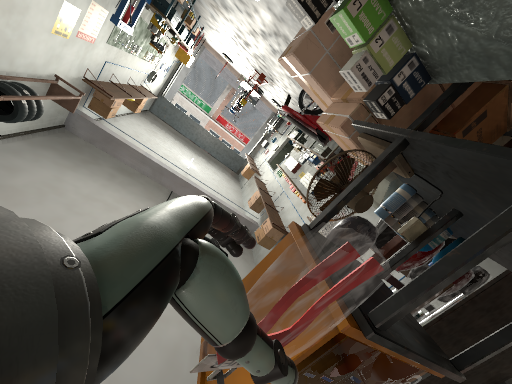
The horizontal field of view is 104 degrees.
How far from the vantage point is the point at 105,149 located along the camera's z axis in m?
4.75

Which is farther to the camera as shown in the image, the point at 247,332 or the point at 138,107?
the point at 138,107

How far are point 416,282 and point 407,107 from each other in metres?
0.86

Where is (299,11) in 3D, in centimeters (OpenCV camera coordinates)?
(10.8, -44.7, 49.9)

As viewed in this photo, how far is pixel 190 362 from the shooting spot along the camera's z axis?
2580 millimetres

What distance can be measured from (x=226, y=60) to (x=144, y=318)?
10.64 meters

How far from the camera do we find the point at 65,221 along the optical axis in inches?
113.88

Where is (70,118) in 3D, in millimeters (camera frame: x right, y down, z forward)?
(-4044, -1602, 4386)

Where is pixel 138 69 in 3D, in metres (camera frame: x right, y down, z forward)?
(-3.478, -3.626, 5.956)

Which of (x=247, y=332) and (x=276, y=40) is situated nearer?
(x=247, y=332)

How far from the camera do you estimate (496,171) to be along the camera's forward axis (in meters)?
0.43

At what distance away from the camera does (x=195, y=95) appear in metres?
19.72

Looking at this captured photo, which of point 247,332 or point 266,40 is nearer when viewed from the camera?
point 247,332

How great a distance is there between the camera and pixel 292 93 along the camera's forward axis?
543.5cm

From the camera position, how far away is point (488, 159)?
0.42m

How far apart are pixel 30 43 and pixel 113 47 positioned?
1935 millimetres

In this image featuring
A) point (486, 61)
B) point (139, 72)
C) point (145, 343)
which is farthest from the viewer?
point (139, 72)

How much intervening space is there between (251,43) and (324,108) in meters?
4.04

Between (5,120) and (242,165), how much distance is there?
9039 millimetres

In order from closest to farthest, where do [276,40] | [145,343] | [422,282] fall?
[422,282], [145,343], [276,40]

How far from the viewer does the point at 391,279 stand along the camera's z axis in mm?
1558

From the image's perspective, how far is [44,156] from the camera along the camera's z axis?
3515 mm

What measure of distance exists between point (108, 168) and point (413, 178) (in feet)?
17.37
